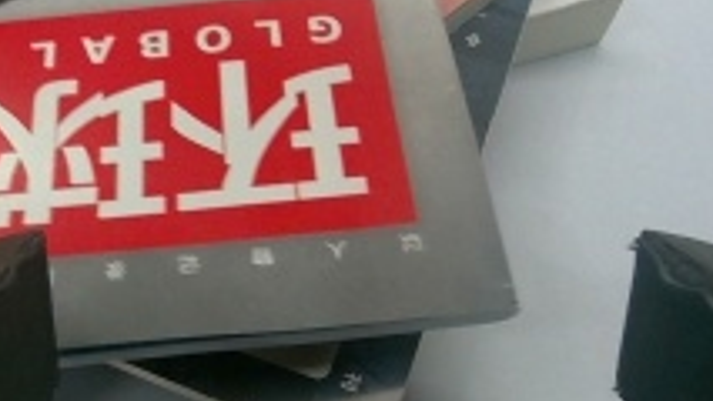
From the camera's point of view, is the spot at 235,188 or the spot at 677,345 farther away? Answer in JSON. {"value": "spot at 235,188"}
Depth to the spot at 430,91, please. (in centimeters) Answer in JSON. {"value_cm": 12.2}
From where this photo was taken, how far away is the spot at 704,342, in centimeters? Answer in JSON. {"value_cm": 7.9}
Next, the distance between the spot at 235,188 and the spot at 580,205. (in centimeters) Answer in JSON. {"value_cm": 8.0}
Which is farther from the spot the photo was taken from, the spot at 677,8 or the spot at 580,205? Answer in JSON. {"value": "spot at 677,8"}
